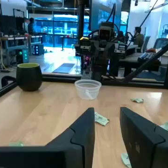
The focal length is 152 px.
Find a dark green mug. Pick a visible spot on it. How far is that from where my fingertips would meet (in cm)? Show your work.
Where the fingertips would meet: pixel (106, 111), depth ≈ 11.0 cm
Dark green mug: pixel (29, 76), depth ≈ 59.1 cm
Ahead = object depth − fingertip depth = 59.1 − 11.0 = 48.1 cm
Right of the fingertips ≈ -25.8 cm
Down from the fingertips ≈ -5.5 cm
Straight-line distance = √(ahead² + right² + down²) = √(48.1² + (-25.8)² + (-5.5)²) = 54.9 cm
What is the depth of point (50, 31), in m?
5.03
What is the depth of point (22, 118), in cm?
43.0
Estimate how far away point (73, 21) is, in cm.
485.0
